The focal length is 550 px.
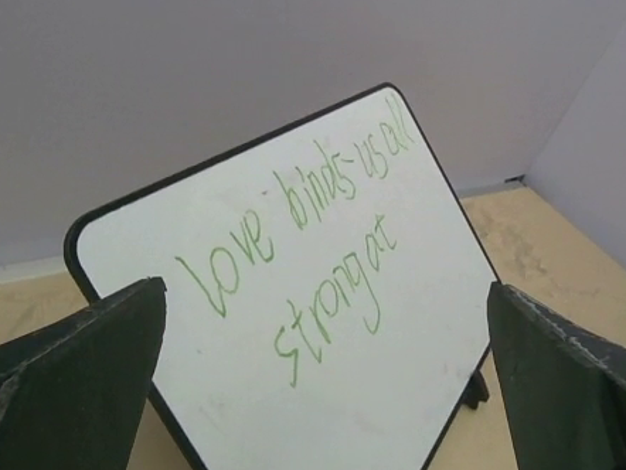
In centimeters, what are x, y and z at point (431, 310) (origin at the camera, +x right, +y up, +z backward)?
(11.2, -7.2, -52.2)

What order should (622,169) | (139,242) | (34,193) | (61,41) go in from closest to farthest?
(139,242)
(61,41)
(34,193)
(622,169)

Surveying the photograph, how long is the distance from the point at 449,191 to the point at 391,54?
0.17 metres

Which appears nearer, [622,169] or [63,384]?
[63,384]

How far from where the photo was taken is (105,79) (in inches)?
17.36

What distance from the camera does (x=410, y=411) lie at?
0.46 metres

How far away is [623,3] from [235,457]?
843 millimetres

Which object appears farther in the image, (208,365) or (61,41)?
(61,41)

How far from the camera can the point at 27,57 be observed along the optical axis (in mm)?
397

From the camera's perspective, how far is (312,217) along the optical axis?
44.3 cm

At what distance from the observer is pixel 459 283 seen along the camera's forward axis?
569 millimetres

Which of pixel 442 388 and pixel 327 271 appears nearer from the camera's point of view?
pixel 327 271

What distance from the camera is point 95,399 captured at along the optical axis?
0.360ft

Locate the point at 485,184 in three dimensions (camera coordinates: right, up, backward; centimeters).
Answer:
(30.2, 8.8, -94.7)

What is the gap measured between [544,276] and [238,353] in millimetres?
553

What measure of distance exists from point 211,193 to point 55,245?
225 mm

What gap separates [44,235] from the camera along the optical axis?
51.4 centimetres

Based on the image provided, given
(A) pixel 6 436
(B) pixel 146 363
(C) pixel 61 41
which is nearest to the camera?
(A) pixel 6 436

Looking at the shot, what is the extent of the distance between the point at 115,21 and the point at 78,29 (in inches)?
1.03

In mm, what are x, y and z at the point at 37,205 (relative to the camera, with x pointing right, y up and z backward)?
(-236, 26, -491)

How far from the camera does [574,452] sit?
3.48 inches

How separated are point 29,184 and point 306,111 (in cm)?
27.1

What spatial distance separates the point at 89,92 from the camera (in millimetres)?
441
